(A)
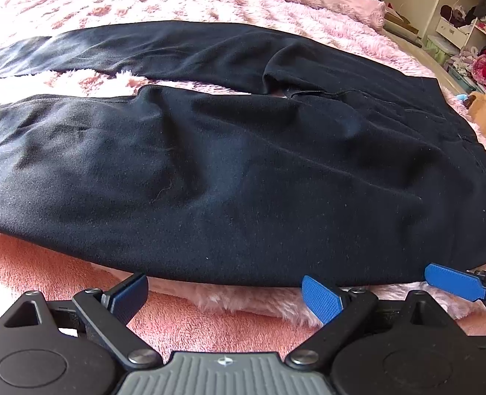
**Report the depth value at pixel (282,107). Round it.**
roughly 25 centimetres

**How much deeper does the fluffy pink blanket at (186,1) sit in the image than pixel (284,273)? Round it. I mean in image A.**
roughly 34 centimetres

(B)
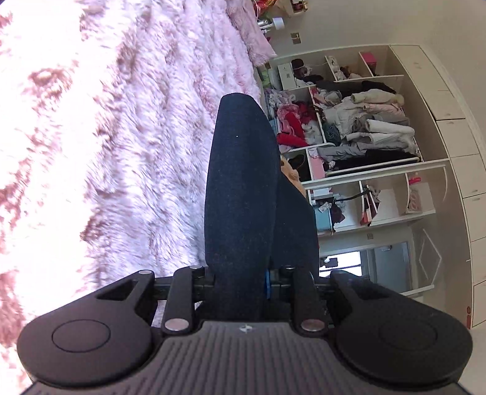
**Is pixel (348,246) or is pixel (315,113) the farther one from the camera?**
pixel (348,246)

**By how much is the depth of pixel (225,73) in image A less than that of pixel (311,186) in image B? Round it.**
172 centimetres

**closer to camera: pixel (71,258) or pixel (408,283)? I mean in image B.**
pixel (71,258)

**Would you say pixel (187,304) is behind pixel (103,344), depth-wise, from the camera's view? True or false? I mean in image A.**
true

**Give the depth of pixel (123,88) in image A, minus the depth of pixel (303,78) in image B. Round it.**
-215 centimetres

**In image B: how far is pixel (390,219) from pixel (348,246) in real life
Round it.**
roughly 98 centimetres

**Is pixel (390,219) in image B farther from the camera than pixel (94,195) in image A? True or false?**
true

